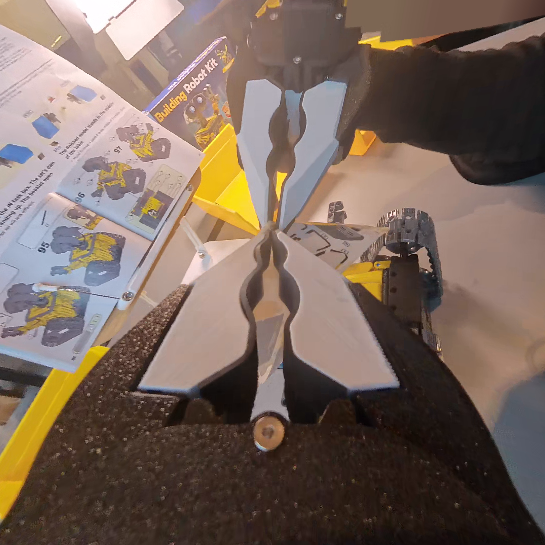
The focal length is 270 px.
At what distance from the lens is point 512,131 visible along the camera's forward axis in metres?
0.29

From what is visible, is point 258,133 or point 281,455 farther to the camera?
point 258,133

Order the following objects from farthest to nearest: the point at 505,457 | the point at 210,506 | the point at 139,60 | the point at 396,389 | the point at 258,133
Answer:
the point at 139,60 > the point at 505,457 > the point at 258,133 > the point at 396,389 > the point at 210,506

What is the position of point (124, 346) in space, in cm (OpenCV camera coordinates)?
(-4.0, 2.0, 7.5)

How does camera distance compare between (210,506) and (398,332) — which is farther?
(398,332)

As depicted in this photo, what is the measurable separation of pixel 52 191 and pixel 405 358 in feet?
1.40

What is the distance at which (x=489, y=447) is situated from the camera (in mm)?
55

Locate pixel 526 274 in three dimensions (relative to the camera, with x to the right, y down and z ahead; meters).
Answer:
(0.268, 0.001, 0.282)

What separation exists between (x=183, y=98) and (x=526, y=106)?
0.64 m

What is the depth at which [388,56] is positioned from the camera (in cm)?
25.2

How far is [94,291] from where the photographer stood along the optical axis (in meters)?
0.34

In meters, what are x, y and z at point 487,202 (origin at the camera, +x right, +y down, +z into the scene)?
(0.275, -0.091, 0.339)

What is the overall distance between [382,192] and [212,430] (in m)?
0.46

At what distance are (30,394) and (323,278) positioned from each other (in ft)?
9.20

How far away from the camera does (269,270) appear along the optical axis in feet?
0.48

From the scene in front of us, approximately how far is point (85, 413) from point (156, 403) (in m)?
0.01

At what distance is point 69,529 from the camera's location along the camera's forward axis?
4.3 centimetres

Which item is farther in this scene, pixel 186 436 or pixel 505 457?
pixel 505 457

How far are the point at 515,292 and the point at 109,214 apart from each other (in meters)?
0.49

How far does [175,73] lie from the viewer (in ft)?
2.04

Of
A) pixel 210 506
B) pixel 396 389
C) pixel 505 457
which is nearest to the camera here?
pixel 210 506

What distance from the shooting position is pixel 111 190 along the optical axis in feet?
1.20

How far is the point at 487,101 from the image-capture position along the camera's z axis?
27.5cm
